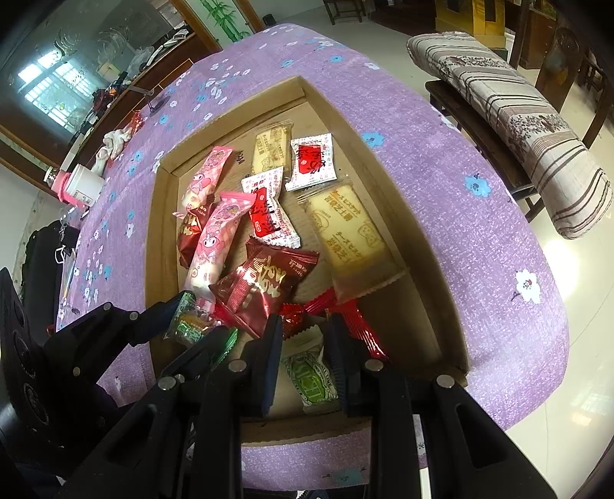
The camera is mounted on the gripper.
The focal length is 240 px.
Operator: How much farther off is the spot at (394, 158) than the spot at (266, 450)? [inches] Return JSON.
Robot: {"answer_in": 1.6}
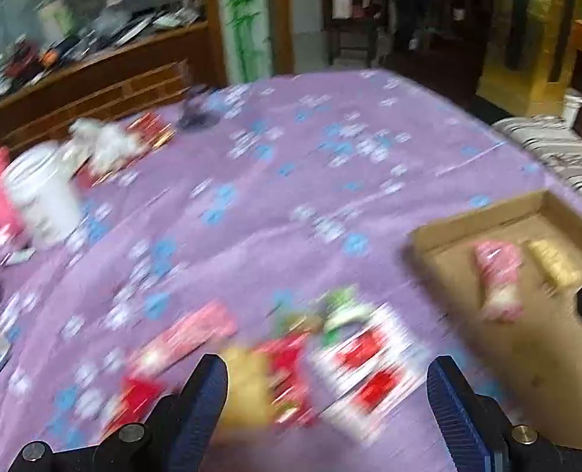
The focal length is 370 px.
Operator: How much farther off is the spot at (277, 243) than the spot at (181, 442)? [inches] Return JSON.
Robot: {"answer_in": 10.9}
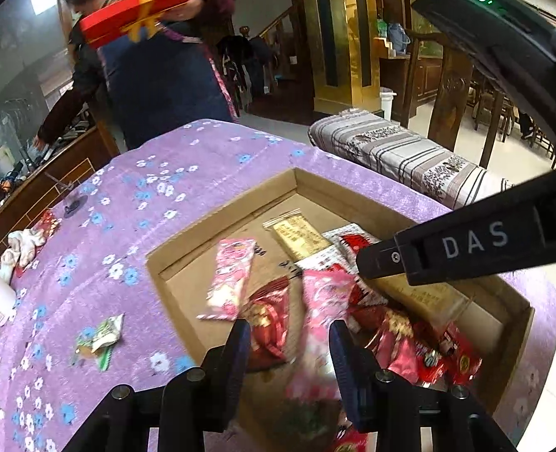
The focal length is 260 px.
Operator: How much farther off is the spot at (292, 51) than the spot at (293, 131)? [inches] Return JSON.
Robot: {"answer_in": 20.7}
